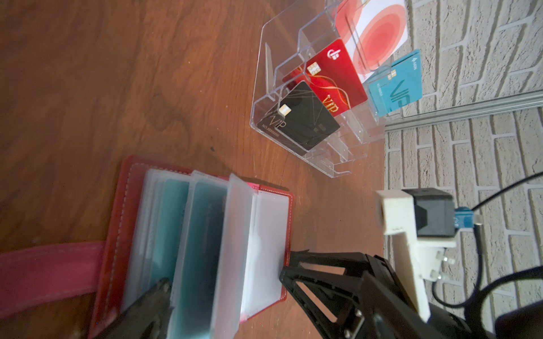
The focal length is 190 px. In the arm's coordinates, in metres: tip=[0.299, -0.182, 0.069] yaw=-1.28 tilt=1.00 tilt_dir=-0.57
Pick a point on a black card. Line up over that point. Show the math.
Black card: pixel (310, 123)
Spot straight below the gripper: (220, 270)
Gap right in the picture ≈ 0.095 m
Gap up in the picture ≈ 0.111 m
Picture right, in the arm's axes = (cos(yaw), sin(yaw)) = (cos(-1.28), sin(-1.28)) = (0.287, -0.958)
Picture up, in the arm's axes = (-sin(yaw), cos(yaw)) = (0.958, 0.287)
Move = gap right × picture right + gap up × picture up = 0.095 × (0.287, -0.958) + 0.111 × (0.958, 0.287) = (0.134, -0.059) m
New position = tip + move = (0.299, -0.182) + (0.134, -0.059) = (0.433, -0.241) m
Distance to move = √(0.134² + (-0.059)²) = 0.146 m
Lined up before the move (within 0.02 m)? 0.146 ≥ 0.02, so no
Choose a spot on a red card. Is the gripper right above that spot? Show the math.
Red card: pixel (332, 79)
Spot straight below the gripper: (220, 270)
Gap right in the picture ≈ 0.088 m
Gap up in the picture ≈ 0.142 m
Picture right, in the arm's axes = (cos(yaw), sin(yaw)) = (cos(-1.28), sin(-1.28)) = (0.287, -0.958)
Picture up, in the arm's axes = (-sin(yaw), cos(yaw)) = (0.958, 0.287)
Move = gap right × picture right + gap up × picture up = 0.088 × (0.287, -0.958) + 0.142 × (0.958, 0.287) = (0.161, -0.044) m
New position = tip + move = (0.299, -0.182) + (0.161, -0.044) = (0.460, -0.226) m
Distance to move = √(0.161² + (-0.044)²) = 0.167 m
Lined up (within 0.02 m)? 0.167 ≥ 0.02, so no
